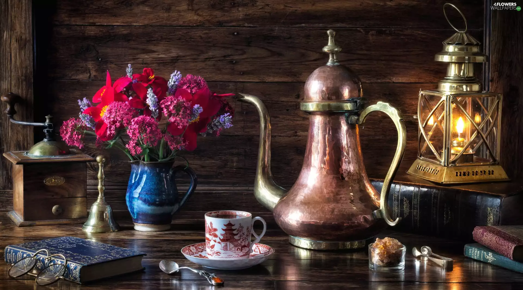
Q1. What does the copper teapot measure across?
A. 0.4 meters
B. 0.2 meters
C. 0.3 meters
D. 0.1 meters
A1. B

Q2. How long is the blue book at (80, 257) in reality? A rough figure will do.
A2. 0.2 meters.

Q3. Exceeds 0.5 meters in width: the flower bouquet at (149, 136)?
A. No
B. Yes
A3. A

Q4. Does the teapot lid surpass 0.16 meters in width?
A. Yes
B. No
A4. B

Q5. How big is the teapot lid along its longest side? A rough figure will do.
A5. 0.1 meters.

